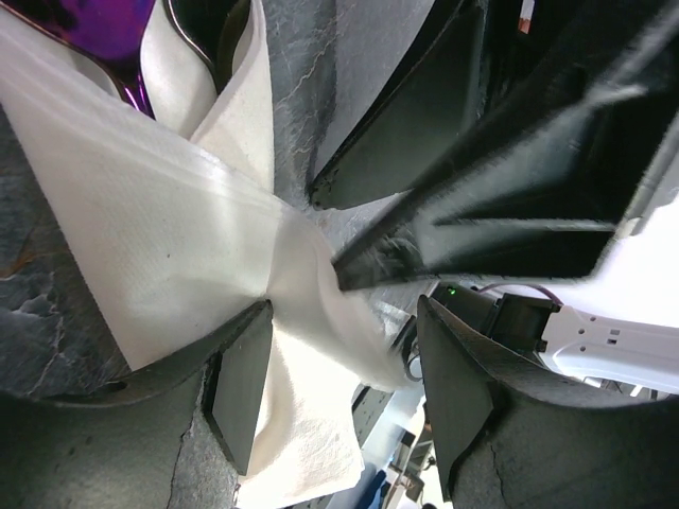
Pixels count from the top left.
how much distance between gripper fingers and the purple spoon
[a] 218 millimeters
[b] 105 millimeters
[b] 105 millimeters
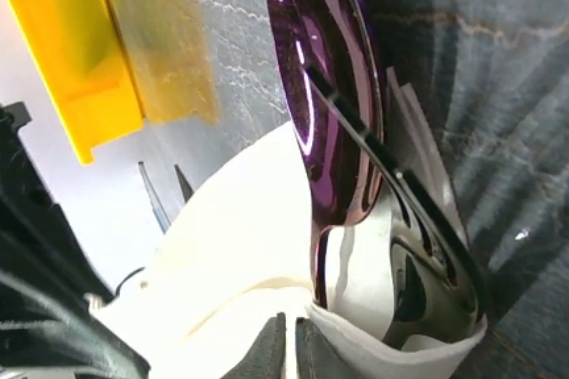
how much distance between gripper fingers and the glossy purple spoon
[a] 329 millimeters
[b] 89 millimeters
[c] 171 millimeters
[d] 632 millimeters
[b] 89 millimeters
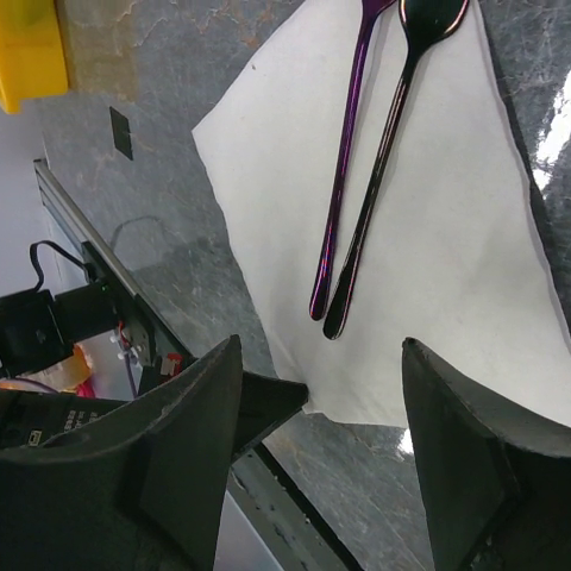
how much distance between gripper fingers and the purple spoon near (327, 252)
[a] 46 millimeters
[b] 94 millimeters
[c] 22 millimeters
[b] 94 millimeters
